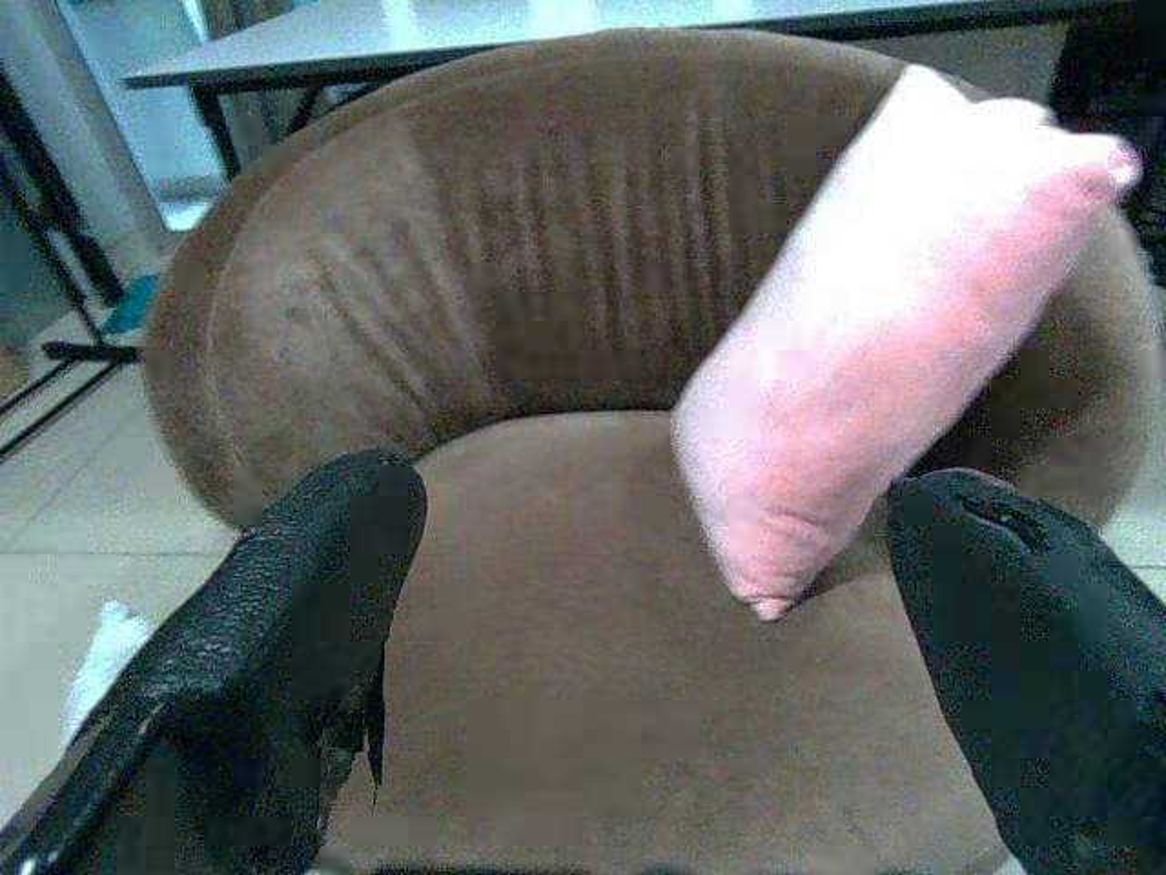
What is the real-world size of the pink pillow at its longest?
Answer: 37.9 centimetres.
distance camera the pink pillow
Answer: About 48.4 centimetres from the camera.
